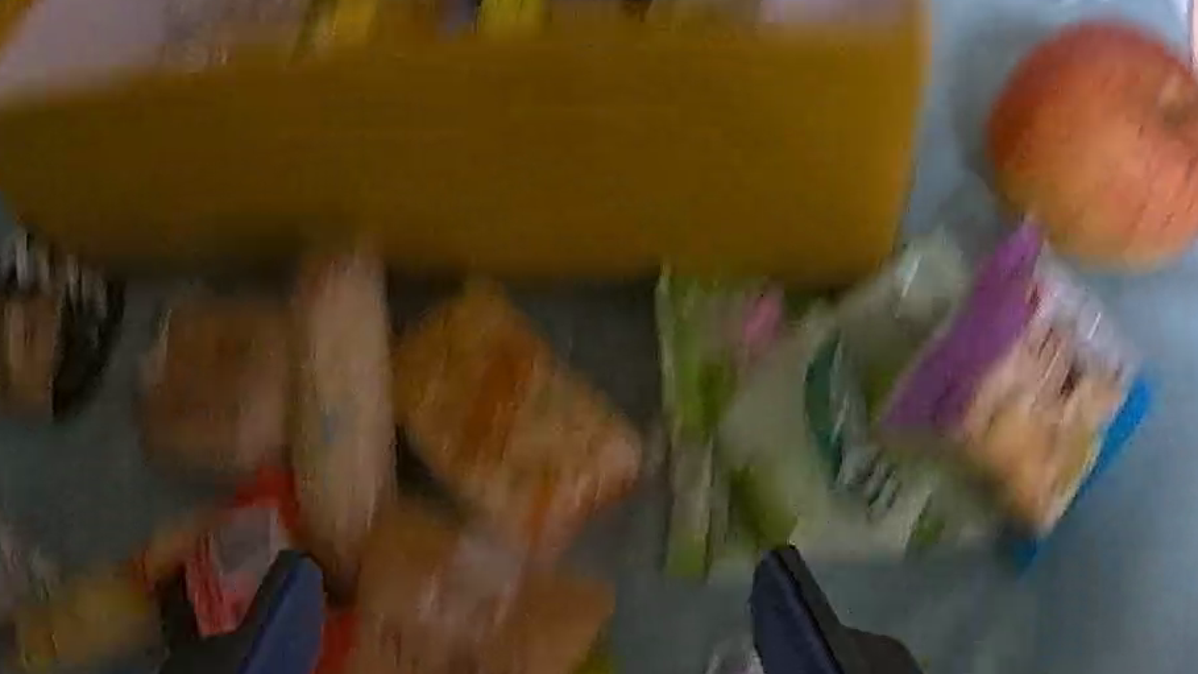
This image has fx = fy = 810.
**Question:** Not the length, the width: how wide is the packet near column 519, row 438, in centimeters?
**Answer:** The packet near column 519, row 438: about 4.6 centimeters.

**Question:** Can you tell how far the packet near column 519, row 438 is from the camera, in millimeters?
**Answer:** Looks like 218 millimeters.

